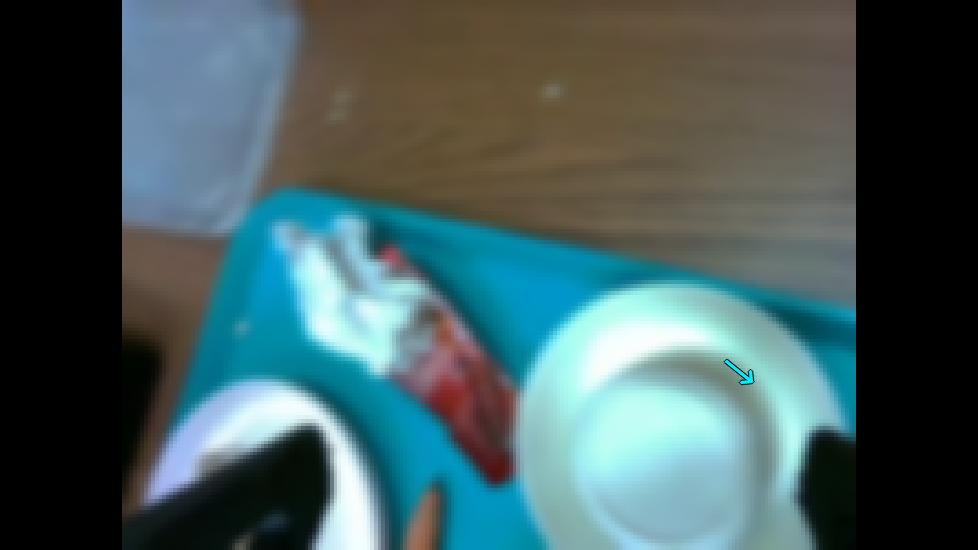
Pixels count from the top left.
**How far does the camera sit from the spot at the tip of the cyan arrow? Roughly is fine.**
18 cm

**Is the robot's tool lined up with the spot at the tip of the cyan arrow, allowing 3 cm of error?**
nope

